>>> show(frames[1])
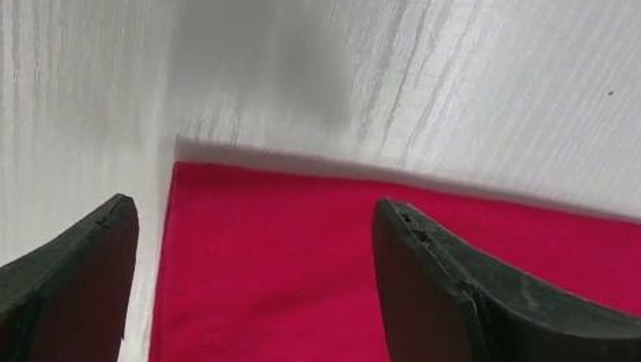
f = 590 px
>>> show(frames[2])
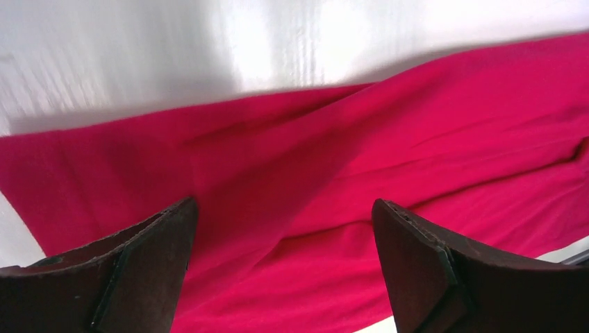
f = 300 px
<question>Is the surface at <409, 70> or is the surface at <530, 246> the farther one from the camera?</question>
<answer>the surface at <530, 246></answer>
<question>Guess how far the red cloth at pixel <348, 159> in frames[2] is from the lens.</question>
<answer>6.8 inches from the camera.</answer>
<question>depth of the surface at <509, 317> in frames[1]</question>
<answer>2.9 inches from the camera.</answer>
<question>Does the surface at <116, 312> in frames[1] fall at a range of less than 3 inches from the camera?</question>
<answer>No</answer>
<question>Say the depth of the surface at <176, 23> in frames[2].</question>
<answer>Depth: 4.8 inches.</answer>
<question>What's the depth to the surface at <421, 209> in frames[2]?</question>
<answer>It's about 8.6 inches away.</answer>
